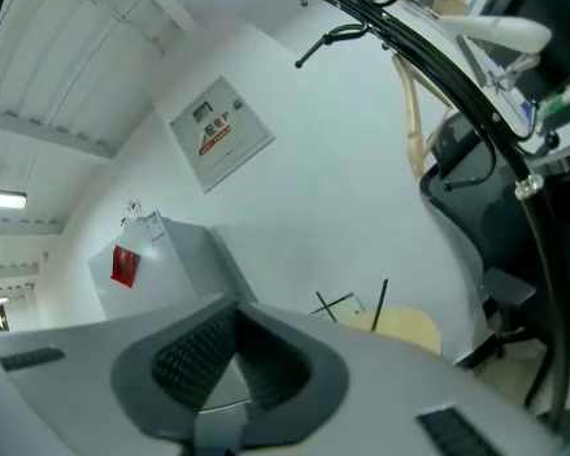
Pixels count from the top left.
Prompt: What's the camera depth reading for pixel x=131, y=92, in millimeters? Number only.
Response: 1147

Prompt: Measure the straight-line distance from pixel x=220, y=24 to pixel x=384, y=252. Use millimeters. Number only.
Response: 1825

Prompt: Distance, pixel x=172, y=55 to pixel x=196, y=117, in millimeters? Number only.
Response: 786

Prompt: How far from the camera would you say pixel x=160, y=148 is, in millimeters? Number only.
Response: 1262

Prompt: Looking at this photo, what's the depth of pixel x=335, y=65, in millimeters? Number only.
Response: 857

